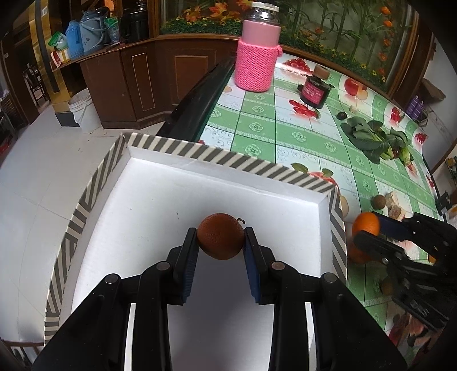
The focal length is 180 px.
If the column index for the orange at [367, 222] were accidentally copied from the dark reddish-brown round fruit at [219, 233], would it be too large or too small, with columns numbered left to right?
too small
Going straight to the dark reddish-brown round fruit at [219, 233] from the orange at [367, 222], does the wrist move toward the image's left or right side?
left
